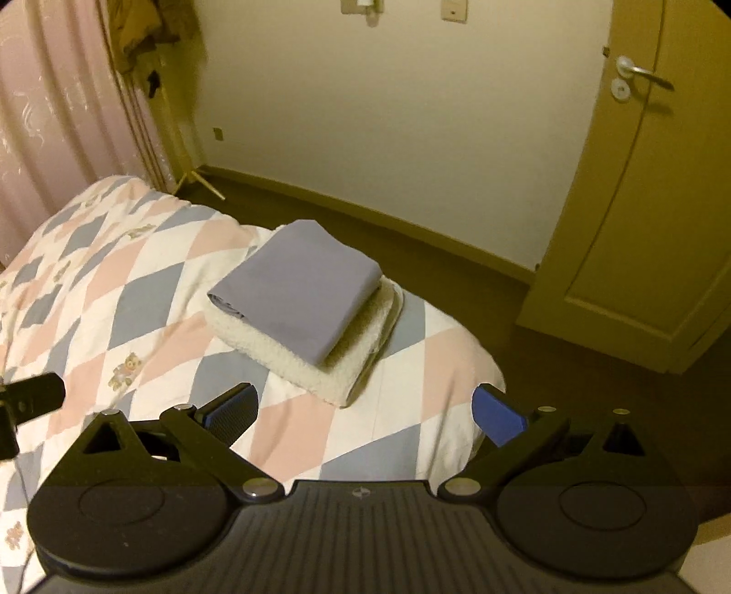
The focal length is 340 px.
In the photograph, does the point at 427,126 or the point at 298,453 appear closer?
the point at 298,453

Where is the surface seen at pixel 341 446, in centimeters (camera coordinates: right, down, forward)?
(-2.8, 16.4, 38.8)

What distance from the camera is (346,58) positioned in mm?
1001

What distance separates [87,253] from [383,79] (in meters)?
1.087

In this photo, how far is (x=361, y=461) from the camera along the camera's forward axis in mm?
364

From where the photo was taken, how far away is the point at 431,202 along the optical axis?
4.308 ft

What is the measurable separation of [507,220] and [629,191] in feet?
1.799

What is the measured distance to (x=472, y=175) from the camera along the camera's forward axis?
44.07 inches

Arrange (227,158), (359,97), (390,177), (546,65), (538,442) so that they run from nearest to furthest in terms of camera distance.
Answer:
(538,442) → (546,65) → (359,97) → (390,177) → (227,158)

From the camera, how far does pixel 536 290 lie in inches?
40.42

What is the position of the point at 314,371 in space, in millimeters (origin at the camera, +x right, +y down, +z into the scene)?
(-63, 78, 428)

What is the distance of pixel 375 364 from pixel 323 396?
8.1 centimetres

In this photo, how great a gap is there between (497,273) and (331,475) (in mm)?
1204

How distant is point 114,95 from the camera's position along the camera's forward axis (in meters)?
1.107

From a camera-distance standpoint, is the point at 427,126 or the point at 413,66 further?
the point at 427,126

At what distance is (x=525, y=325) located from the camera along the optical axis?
1.164m

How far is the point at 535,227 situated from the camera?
44.09 inches

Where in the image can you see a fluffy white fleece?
(310, 370)
